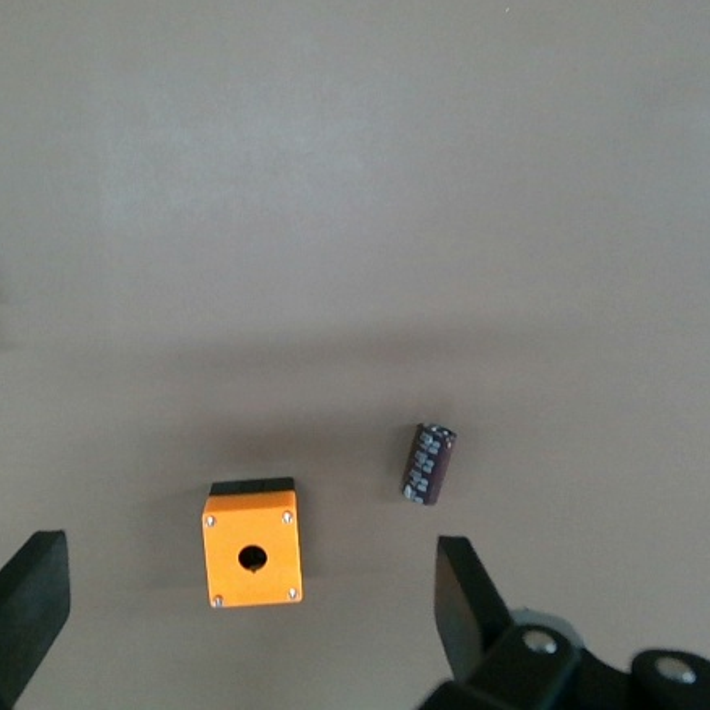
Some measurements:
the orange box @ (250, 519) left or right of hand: left
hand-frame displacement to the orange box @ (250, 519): 2.3 cm left / 12.5 cm down / 30.0 cm forward
